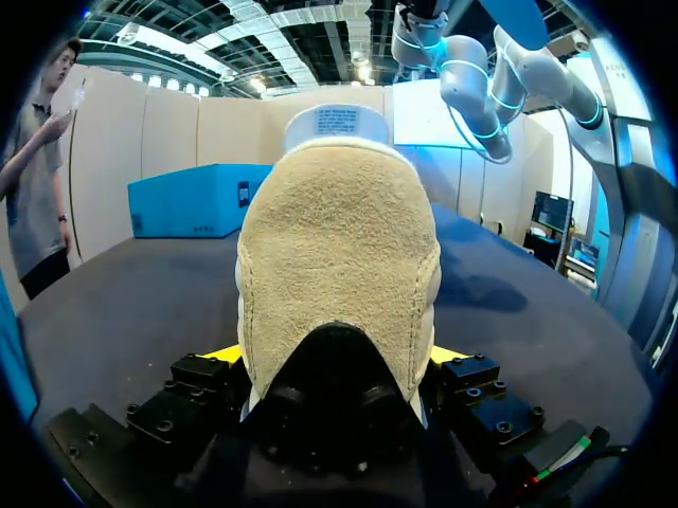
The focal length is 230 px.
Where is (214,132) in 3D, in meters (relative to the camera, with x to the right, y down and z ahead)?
(-1.389, -1.441, 1.972)

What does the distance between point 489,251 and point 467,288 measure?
200 millimetres

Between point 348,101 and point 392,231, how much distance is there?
2.52 m

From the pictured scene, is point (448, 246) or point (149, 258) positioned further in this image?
point (448, 246)

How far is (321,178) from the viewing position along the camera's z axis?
6.4cm

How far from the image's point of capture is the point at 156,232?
1.256 feet

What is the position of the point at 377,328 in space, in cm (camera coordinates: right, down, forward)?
(1.3, 2.1, 6.6)

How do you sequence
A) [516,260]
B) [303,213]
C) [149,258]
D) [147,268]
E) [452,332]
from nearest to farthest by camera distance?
1. [303,213]
2. [452,332]
3. [147,268]
4. [149,258]
5. [516,260]

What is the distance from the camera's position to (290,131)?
0.452 ft

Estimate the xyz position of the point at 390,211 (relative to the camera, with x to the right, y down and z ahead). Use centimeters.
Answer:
(1.6, -1.5, 6.6)

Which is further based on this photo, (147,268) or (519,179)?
(519,179)

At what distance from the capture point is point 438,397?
2.92 inches

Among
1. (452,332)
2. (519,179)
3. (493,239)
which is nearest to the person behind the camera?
(452,332)

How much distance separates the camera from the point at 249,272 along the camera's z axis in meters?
0.07

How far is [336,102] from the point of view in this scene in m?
1.99

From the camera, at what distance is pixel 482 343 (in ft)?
0.47

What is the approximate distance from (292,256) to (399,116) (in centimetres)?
217.6

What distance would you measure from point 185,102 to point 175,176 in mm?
2266

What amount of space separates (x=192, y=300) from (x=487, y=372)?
0.24 m

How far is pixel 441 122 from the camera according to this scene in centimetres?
144.7

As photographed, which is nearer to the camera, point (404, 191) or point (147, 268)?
point (404, 191)

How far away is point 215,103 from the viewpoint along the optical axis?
1.81 m

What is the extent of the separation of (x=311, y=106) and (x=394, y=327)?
2.66 m
